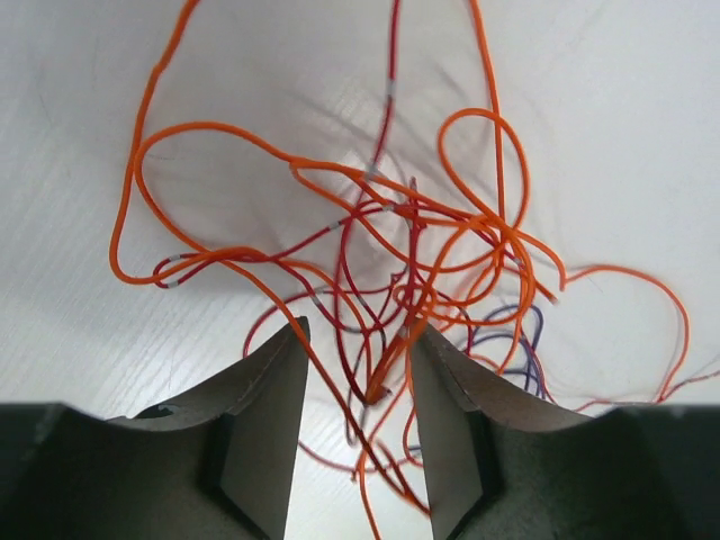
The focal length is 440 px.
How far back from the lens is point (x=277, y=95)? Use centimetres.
Approx. 12.3 cm
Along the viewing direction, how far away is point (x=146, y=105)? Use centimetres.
Approx. 11.5 cm
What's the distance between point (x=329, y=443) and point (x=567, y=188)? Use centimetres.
Approx. 15.2 cm
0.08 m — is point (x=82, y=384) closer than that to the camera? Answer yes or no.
No
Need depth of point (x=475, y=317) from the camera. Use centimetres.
Approx. 19.2 cm
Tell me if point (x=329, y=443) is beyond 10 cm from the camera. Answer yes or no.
Yes
